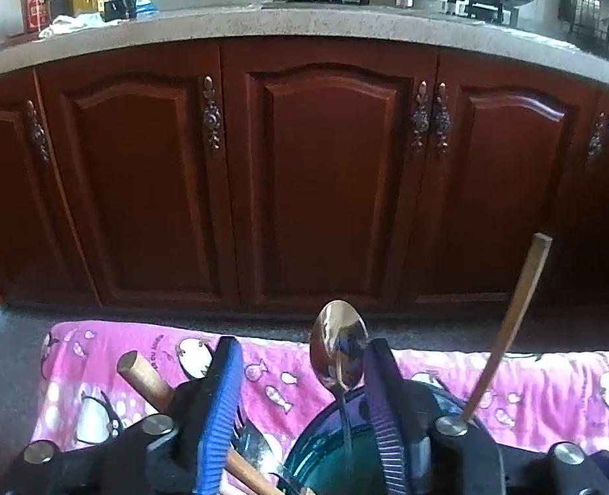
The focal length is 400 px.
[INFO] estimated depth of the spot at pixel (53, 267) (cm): 93.6
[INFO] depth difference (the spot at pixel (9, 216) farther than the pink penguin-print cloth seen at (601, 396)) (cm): 55.7
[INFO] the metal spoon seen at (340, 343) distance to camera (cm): 17.8
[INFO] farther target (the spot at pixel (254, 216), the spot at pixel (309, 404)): spot at pixel (254, 216)
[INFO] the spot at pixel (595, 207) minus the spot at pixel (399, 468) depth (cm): 76.9
